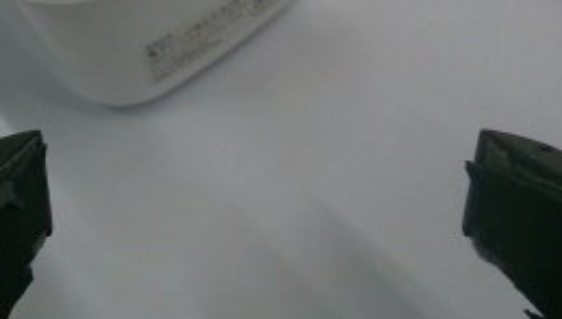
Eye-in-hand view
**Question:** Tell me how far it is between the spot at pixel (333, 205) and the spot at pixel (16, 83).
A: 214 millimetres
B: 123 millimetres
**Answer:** B

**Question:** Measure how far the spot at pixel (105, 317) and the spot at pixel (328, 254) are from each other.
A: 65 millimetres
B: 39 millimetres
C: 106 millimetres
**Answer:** A

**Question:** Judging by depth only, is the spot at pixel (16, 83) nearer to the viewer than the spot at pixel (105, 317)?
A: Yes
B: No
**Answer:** B

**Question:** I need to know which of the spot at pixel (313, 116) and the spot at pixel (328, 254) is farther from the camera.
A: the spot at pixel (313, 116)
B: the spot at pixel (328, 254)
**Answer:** A

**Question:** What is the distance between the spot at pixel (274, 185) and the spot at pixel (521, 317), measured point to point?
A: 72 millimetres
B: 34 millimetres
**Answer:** A

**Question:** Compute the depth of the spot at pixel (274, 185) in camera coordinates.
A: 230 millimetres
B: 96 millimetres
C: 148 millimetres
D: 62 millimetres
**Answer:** C

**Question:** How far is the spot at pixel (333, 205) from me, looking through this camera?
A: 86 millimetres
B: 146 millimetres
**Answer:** B

